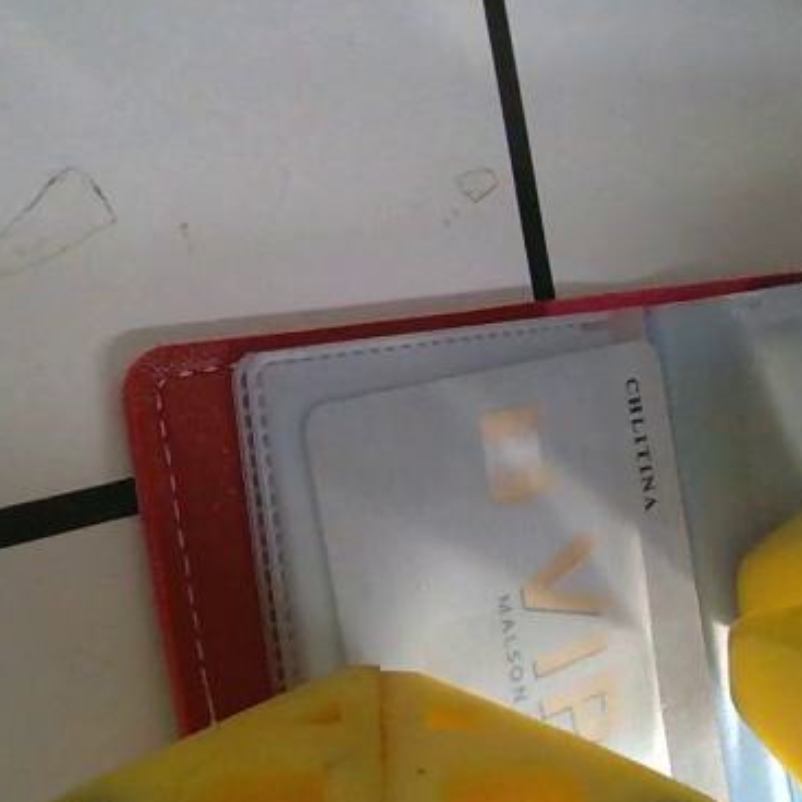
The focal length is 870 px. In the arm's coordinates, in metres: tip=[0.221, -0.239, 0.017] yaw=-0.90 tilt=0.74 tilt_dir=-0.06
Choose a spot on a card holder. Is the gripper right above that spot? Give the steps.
Card holder: pixel (171, 529)
Spot straight below the gripper: (326, 695)
Error right in the picture ≈ -0.022 m
Error up in the picture ≈ 0.021 m
Picture right, in the arm's axes = (cos(yaw), sin(yaw)) = (cos(-0.90), sin(-0.90)) = (0.622, -0.783)
Picture up, in the arm's axes = (-sin(yaw), cos(yaw)) = (0.783, 0.622)
Move = error right × picture right + error up × picture up = -0.022 × (0.622, -0.783) + 0.021 × (0.783, 0.622) = (0.003, 0.030) m
Goal = tip + move = (0.221, -0.239) + (0.003, 0.030) = (0.224, -0.209) m
Length of the move = √(0.003² + 0.030²) = 0.030 m
Lined up (within 0.02 m)? 0.030 ≥ 0.02, so no
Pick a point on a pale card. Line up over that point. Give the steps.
Pale card: pixel (516, 551)
Spot straight below the gripper: (326, 695)
Error right in the picture ≈ 0.020 m
Error up in the picture ≈ 0.017 m
Picture right, in the arm's axes = (cos(yaw), sin(yaw)) = (cos(-0.90), sin(-0.90)) = (0.622, -0.783)
Picture up, in the arm's axes = (-sin(yaw), cos(yaw)) = (0.783, 0.622)
Move = error right × picture right + error up × picture up = 0.020 × (0.622, -0.783) + 0.017 × (0.783, 0.622) = (0.026, -0.005) m
Goal = tip + move = (0.221, -0.239) + (0.026, -0.005) = (0.247, -0.244) m
Length of the move = √(0.026² + (-0.005)²) = 0.026 m
Lined up already (within 0.02 m)? 0.026 ≥ 0.02, so no
